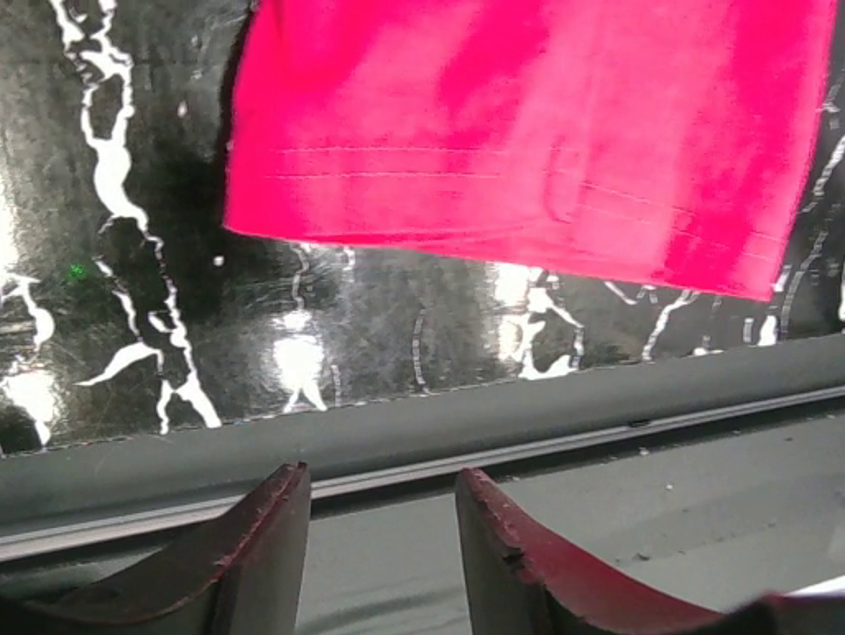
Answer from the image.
Q: how far are the fingertips from the cloth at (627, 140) (centimeters)? Reply in plain English.
=> 12.7 centimeters.
